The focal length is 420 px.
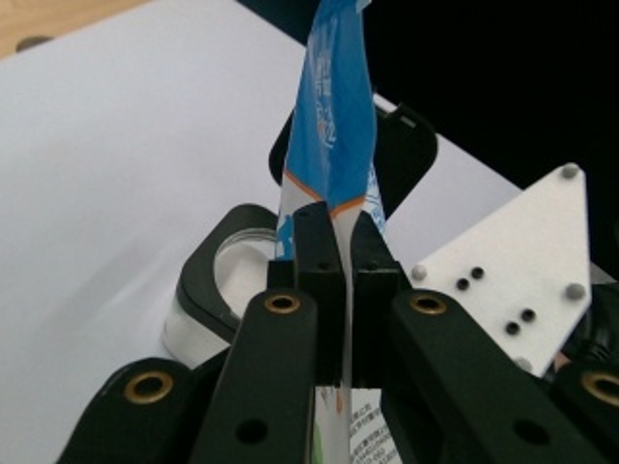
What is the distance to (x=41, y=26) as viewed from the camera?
1.271 ft

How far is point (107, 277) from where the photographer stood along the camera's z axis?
10.21 inches

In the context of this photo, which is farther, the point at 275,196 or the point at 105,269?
the point at 275,196

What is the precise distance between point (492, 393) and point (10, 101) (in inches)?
14.66

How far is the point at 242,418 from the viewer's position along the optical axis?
0.050 m

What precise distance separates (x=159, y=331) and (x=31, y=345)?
0.068 metres

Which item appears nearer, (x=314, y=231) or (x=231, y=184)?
(x=314, y=231)

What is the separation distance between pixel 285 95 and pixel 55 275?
28.7 centimetres

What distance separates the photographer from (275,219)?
23.4cm

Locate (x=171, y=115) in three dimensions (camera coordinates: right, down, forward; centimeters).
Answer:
(-12.1, -10.2, 36.0)

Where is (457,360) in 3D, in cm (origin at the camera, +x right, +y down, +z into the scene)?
(2.1, 1.9, 6.2)

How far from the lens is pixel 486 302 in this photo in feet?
0.490

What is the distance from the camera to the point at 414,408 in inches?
2.81

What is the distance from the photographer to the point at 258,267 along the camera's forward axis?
22.3 cm

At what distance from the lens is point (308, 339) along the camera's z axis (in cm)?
6.6

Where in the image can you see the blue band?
(331,145)

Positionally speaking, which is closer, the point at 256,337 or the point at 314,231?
the point at 256,337

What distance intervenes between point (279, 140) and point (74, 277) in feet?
0.502
